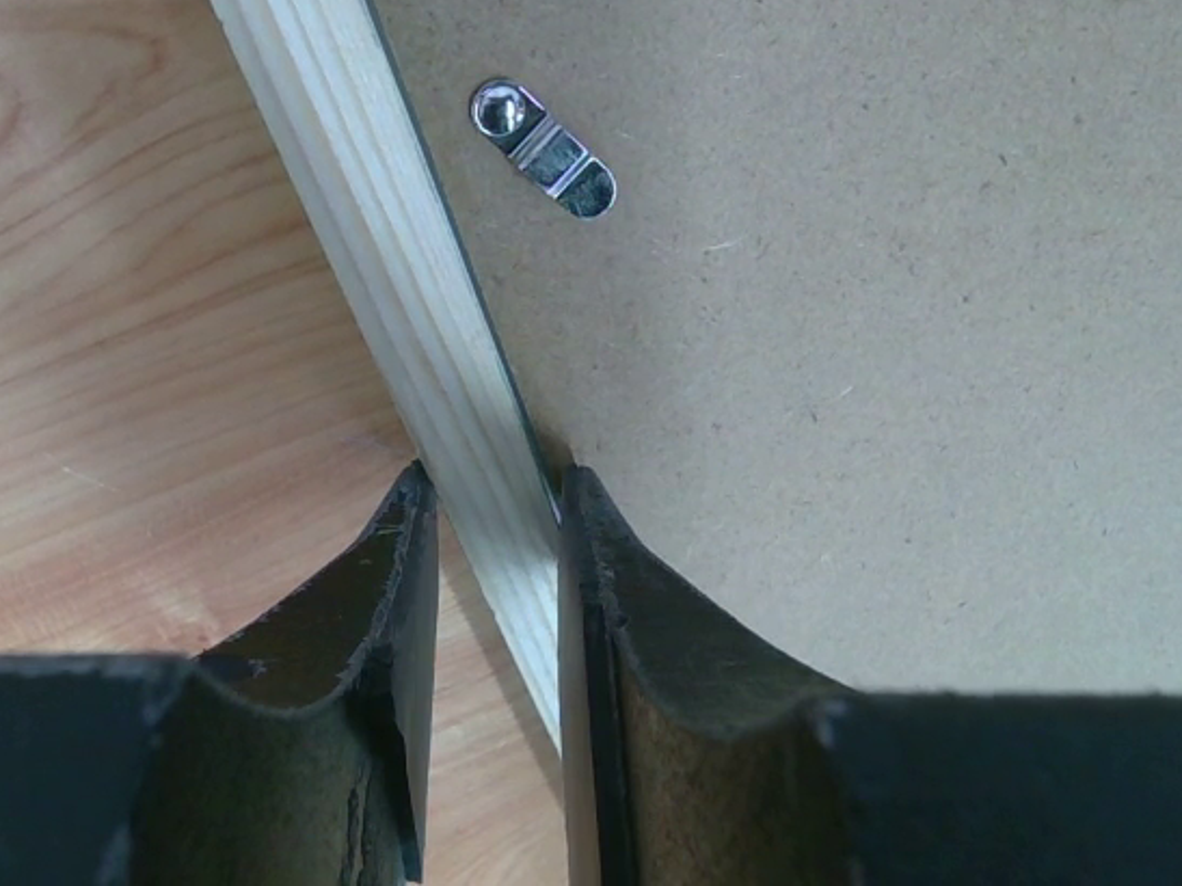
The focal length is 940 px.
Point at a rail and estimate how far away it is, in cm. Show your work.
Position in the image: (333, 130)
Edge pixels: (348, 298), (459, 248)
Size in the image = √((459 - 348)² + (298 - 248)²) = 122 px
Actual size ≈ 1.6 cm
Distance = focal length · actual size / size in the image = 940 · 1.6 / 122 = 12.3 cm
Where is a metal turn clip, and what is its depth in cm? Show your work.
Position in the image: (545, 150)
Edge pixels: (479, 88), (606, 212)
Size in the image = √((606 - 479)² + (212 - 88)²) = 177 px
Actual size ≈ 2.5 cm
Distance = focal length · actual size / size in the image = 940 · 2.5 / 177 = 13.3 cm
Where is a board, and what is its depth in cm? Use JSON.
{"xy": [962, 284], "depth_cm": 15.4}
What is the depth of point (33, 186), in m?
0.12
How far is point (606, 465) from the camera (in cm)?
15.8
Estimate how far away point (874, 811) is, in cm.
3.6
